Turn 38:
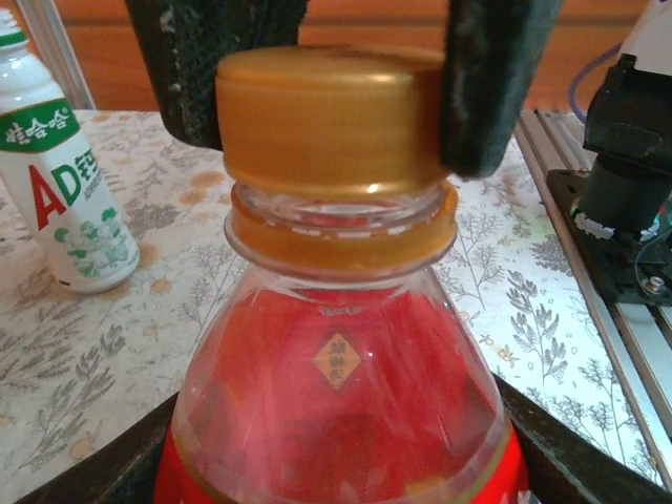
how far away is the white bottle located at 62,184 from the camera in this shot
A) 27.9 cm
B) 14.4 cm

A)

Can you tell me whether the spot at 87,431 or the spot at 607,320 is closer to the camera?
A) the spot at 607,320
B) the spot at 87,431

B)

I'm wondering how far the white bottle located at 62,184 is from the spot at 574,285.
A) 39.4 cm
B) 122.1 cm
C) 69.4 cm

A)

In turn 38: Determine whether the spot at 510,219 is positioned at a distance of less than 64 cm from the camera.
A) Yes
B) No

A)

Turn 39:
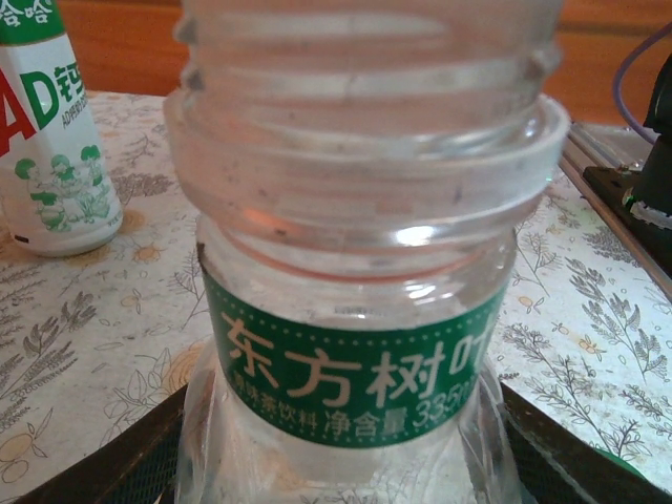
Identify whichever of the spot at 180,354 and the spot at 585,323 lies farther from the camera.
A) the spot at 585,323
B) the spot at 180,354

A)

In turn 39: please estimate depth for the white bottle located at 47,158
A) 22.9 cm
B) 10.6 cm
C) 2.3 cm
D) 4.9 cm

A)

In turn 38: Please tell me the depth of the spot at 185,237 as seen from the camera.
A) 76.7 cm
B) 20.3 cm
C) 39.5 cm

C)

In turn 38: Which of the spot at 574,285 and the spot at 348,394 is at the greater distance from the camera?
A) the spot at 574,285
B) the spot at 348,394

A)

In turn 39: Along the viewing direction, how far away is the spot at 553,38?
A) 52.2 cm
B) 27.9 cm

A)

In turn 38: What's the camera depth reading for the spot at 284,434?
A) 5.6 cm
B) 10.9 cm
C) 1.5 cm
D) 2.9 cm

A)

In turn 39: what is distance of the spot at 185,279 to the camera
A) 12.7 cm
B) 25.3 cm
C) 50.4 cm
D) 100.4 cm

B)

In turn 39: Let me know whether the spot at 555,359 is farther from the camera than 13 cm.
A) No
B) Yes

B)

